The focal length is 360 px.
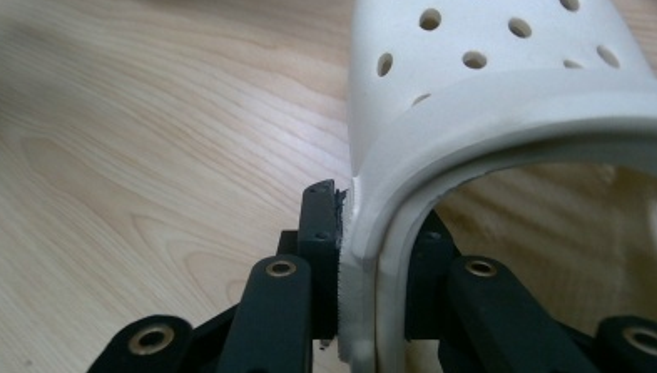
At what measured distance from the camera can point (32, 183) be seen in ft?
0.780

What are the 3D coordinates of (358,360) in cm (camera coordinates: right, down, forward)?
(0.6, 3.7, 7.7)

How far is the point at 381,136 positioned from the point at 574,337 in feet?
0.165

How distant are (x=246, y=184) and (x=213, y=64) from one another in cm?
9.2

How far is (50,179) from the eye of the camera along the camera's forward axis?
0.235 meters

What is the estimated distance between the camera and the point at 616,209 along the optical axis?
0.140 metres

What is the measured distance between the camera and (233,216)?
18.7cm

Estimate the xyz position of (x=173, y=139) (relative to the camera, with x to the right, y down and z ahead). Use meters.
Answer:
(-0.093, -0.028, 0.218)

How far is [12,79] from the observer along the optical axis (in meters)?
0.288

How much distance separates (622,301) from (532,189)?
0.166 ft

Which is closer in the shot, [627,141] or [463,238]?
[627,141]

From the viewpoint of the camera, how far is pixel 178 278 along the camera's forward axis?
183 millimetres

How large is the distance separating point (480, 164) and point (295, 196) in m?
0.126

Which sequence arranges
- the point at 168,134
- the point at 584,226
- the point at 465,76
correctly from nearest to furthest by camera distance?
the point at 465,76 < the point at 584,226 < the point at 168,134

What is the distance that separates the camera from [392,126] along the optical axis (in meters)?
0.076

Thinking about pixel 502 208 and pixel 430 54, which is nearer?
pixel 430 54

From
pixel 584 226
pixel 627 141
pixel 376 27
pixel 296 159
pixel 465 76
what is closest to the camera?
pixel 627 141

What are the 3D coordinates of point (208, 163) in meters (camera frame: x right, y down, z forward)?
(-0.067, -0.013, 0.204)

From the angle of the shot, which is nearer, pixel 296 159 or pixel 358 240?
pixel 358 240

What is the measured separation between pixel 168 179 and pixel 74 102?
0.114 metres

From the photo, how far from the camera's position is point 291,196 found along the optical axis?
18.2 cm

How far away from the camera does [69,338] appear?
18.7 cm

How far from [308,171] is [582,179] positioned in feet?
0.395
